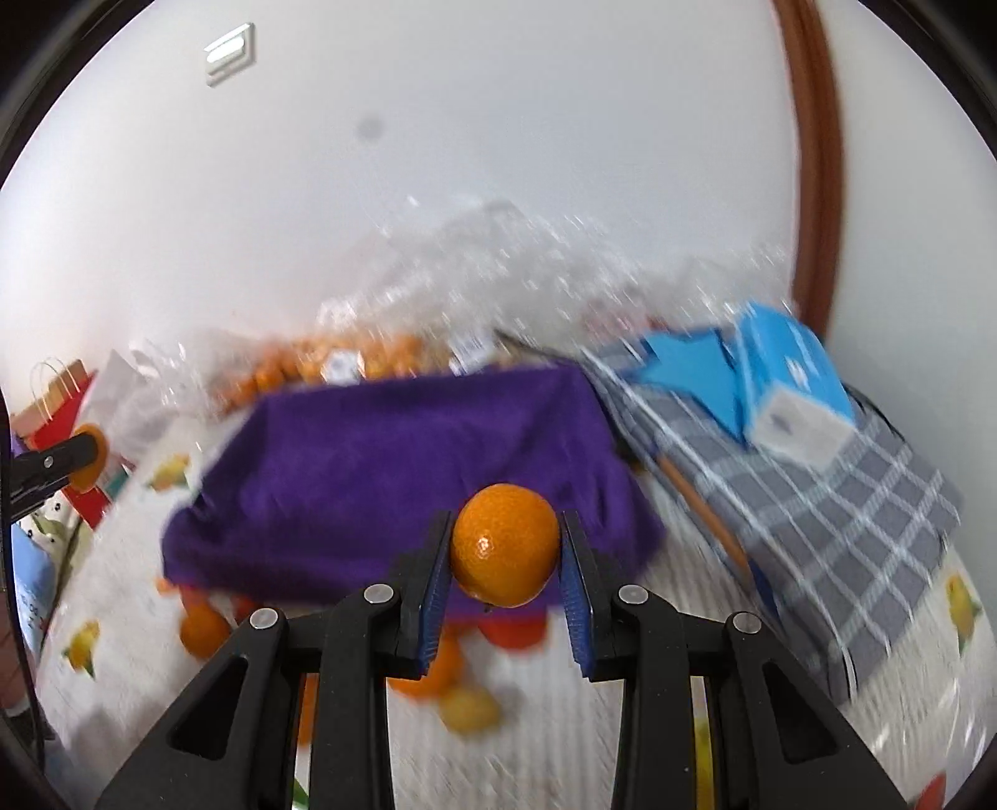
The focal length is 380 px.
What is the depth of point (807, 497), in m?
0.20
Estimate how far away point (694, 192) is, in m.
0.39
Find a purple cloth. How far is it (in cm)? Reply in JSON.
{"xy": [330, 482], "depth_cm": 28.6}
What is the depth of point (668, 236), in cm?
42.7
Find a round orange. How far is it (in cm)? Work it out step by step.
Pixel: (506, 535)
Opposite edges: (453, 530), (557, 560)
Size in the image = √((557 − 453)² + (560 − 530)²) = 108 px
Real size ≈ 3.0 cm
Distance = focal length × real size / size in the image = 380 × 3.0 / 108 = 10.6 cm
